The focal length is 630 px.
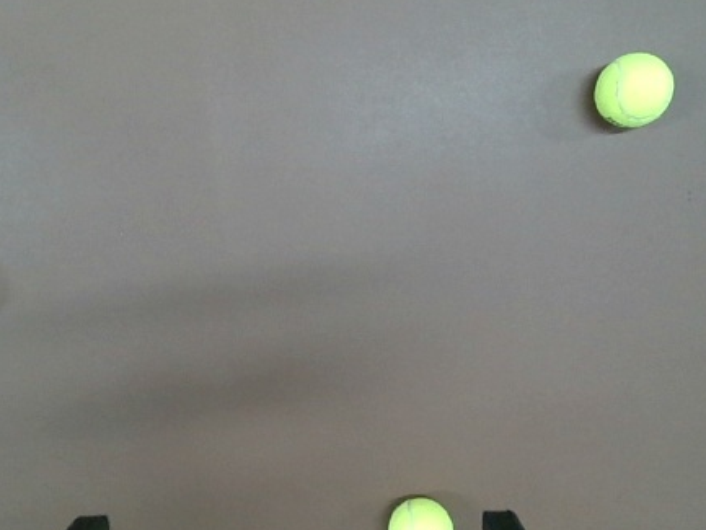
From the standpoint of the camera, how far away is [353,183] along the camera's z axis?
64.2 centimetres

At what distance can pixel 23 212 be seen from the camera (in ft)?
2.128

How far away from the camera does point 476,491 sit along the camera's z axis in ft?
2.257

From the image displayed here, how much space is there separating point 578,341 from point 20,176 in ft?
1.980

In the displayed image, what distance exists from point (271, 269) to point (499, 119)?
274 millimetres

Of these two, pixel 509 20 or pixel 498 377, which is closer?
pixel 509 20

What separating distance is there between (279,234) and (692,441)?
0.496m

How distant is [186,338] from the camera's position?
667 millimetres

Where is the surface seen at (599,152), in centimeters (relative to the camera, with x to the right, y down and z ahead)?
(24.4, -11.1, 63.5)

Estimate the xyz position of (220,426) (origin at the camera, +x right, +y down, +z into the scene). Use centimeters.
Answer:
(-14.5, 17.7, 68.0)

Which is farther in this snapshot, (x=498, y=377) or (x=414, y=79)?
(x=498, y=377)

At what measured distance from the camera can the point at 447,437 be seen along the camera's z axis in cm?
67.9

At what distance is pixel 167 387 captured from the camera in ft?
2.211

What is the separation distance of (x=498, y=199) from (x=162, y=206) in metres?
0.342

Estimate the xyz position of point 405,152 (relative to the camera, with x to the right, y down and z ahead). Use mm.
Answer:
(52, -112, 637)

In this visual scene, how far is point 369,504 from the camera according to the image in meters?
0.691

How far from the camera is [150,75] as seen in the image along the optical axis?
628 mm

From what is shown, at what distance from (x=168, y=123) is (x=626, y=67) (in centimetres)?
43.6

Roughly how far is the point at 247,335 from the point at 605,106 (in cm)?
41.9

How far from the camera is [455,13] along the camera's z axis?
0.618 m

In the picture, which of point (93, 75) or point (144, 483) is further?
point (144, 483)
